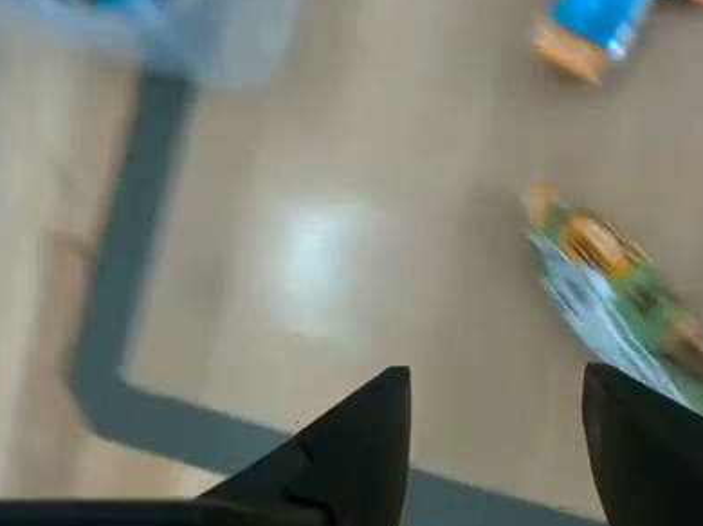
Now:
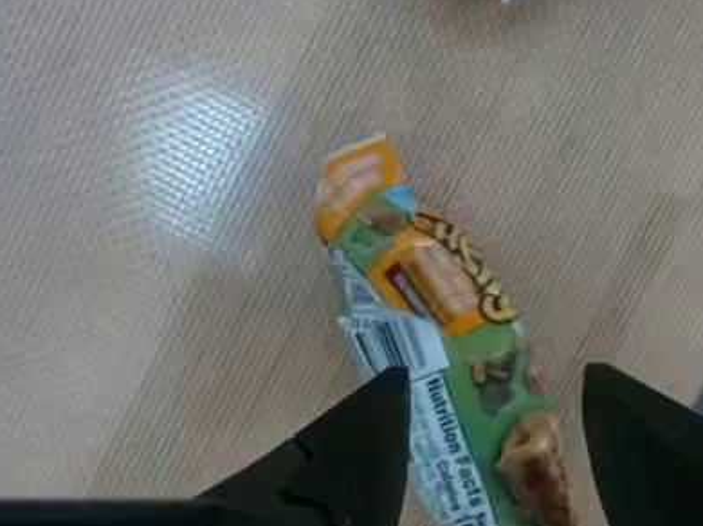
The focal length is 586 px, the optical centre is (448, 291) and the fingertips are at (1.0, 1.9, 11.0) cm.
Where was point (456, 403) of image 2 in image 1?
[625, 317]
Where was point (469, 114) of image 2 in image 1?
[591, 148]
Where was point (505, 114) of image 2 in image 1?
[614, 142]
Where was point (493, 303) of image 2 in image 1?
[633, 252]
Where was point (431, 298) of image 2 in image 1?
[597, 255]
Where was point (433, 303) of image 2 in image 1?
[598, 258]
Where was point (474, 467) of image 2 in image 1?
[646, 351]
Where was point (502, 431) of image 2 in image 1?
[659, 328]
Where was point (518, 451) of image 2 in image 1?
[673, 336]
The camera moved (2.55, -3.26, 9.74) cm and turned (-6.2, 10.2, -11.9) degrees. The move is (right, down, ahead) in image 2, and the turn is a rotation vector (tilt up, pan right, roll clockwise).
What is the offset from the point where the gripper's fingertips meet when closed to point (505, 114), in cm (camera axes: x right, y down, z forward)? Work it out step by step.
Match in image 1: (614, 142)
Lens distortion: small
Without the rotation = (614, 142) rotated by (6.2, -10.2, 11.9) degrees = (543, 107)
Disparity in x = 543 - 505 = 38 px
Pixels from centre = 543 - 448 = 95 px
Depth = (focal length · move right - pixels from centre · move ahead) / disparity = (586 · 2.55 - 95 · 9.74) / 38 = (1494.3 - 925.3) / 38 = 569 / 38 = 15.0 cm
Right of the camera = (x - centre x) · depth / focal length = (505 - 448) · 15.0 / 586 = 1.5 cm
Down from the camera = (y - centre y) · depth / focal length = (114 - 291) · 15.0 / 586 = -4.5 cm
From the fingertips = (right, down, depth) - fingertips = (1.5, -4.5, 15.0) - (1.0, 1.9, 11.0) = (0.5, -6.4, 4.0) cm
Between the fingers? no
